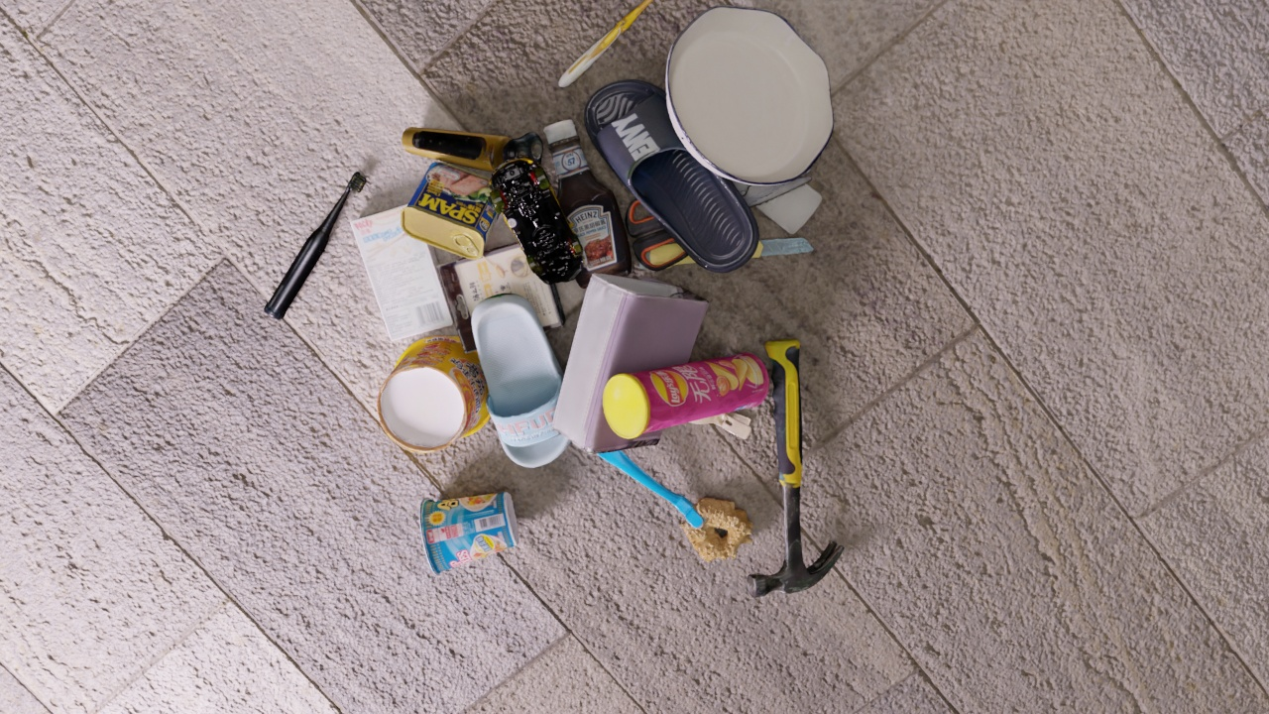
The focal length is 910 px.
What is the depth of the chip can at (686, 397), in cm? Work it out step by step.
Opposite edges: (602, 409), (770, 381)
Physical size across the view: about 19.6 cm
Size in the image = sqrt((770 - 602)^2 + (409 - 381)^2) = 170 px
Distance = focal length * physical size / size in the image = 910 * 19.6 / 170 = 104.9 cm
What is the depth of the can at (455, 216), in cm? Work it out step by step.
Opposite edges: (413, 195), (491, 225)
Physical size across the view: about 9.9 cm
Size in the image = sqrt((491 - 413)^2 + (225 - 195)^2) = 84 px
Distance = focal length * physical size / size in the image = 910 * 9.9 / 84 = 107.2 cm
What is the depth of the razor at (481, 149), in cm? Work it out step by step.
Opposite edges: (403, 145), (543, 152)
Physical size across the view: about 16.5 cm
Size in the image = sqrt((543 - 403)^2 + (152 - 145)^2) = 140 px
Distance = focal length * physical size / size in the image = 910 * 16.5 / 140 = 107.2 cm
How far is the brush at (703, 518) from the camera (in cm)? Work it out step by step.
Opposite edges: (622, 451), (729, 558)
Physical size across the view: about 19.3 cm
Size in the image = sqrt((729 - 622)^2 + (558 - 451)^2) = 151 px
Distance = focal length * physical size / size in the image = 910 * 19.3 / 151 = 116.3 cm
